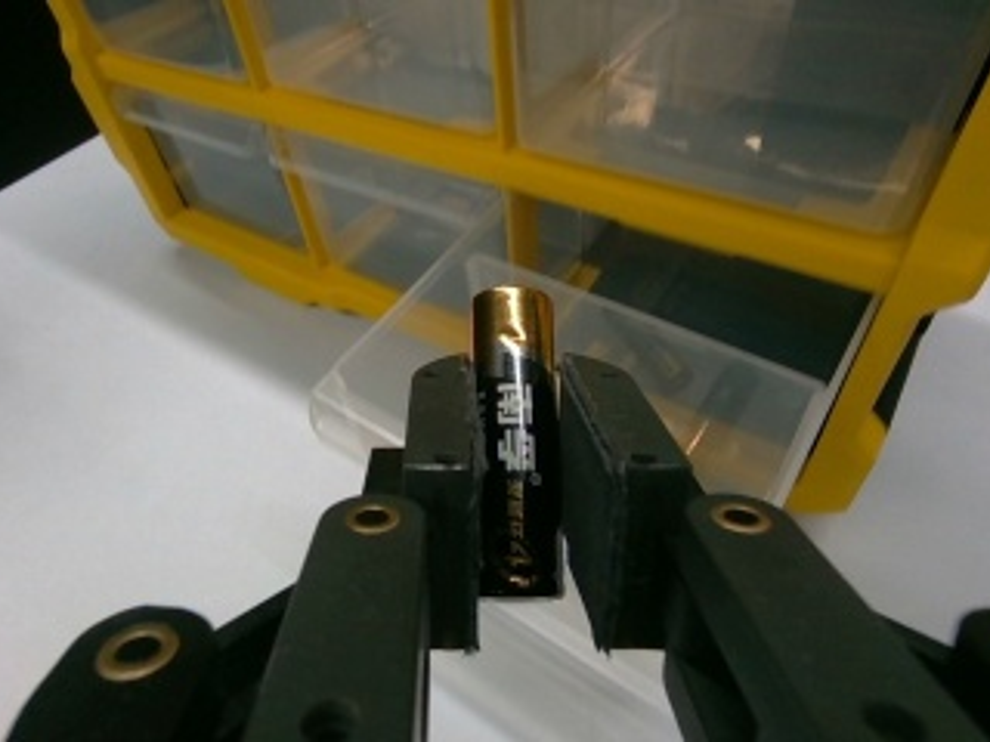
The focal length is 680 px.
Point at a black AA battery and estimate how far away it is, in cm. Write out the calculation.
Position in the image: (508, 307)
Edge pixels: (513, 288), (522, 594)
Size in pixels = √((522 - 513)² + (594 - 288)²) = 306 px
Actual size ≈ 4.1 cm
Distance = focal length × actual size / size in pixels = 680 × 4.1 / 306 = 9.1 cm
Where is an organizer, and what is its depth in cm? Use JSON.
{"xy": [815, 140], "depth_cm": 16.4}
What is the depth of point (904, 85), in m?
0.144
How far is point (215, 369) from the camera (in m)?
0.345
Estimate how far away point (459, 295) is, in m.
0.220
